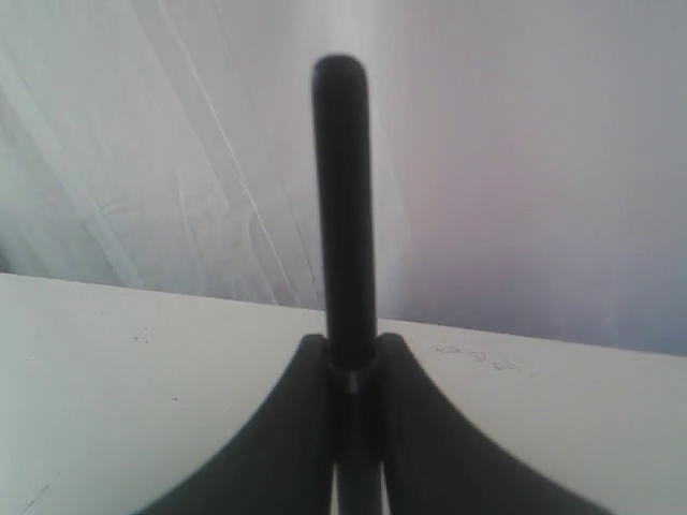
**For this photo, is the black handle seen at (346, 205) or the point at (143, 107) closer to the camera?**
black handle seen at (346, 205)

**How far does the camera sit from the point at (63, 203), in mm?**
895

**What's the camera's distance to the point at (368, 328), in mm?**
99

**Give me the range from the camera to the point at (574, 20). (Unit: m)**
0.376

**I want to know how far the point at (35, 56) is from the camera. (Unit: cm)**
71.9

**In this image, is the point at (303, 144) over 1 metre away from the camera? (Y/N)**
N

